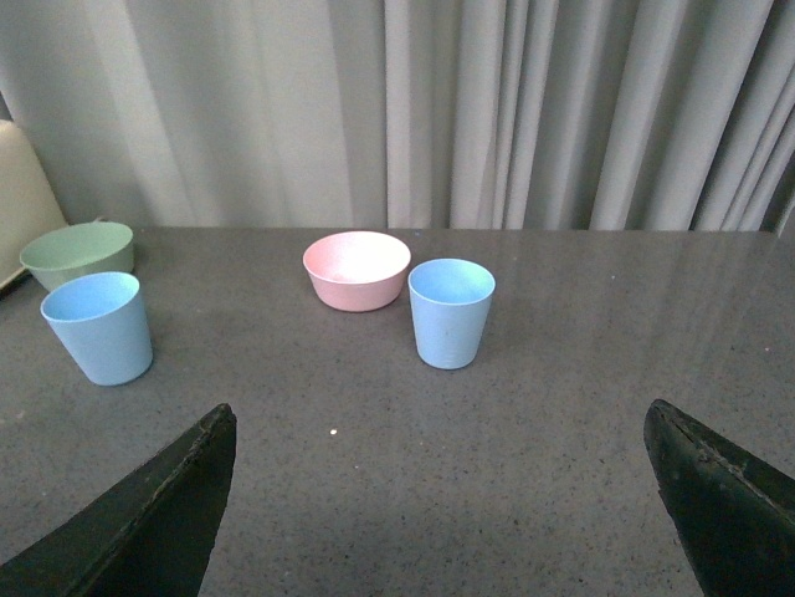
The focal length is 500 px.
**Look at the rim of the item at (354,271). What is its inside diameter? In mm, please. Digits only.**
114

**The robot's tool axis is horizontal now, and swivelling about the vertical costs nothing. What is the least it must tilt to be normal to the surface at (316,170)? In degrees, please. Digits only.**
7

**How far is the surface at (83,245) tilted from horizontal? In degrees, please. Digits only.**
39

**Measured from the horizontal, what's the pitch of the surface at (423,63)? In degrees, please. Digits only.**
87

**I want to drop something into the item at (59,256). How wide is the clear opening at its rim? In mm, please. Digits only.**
114

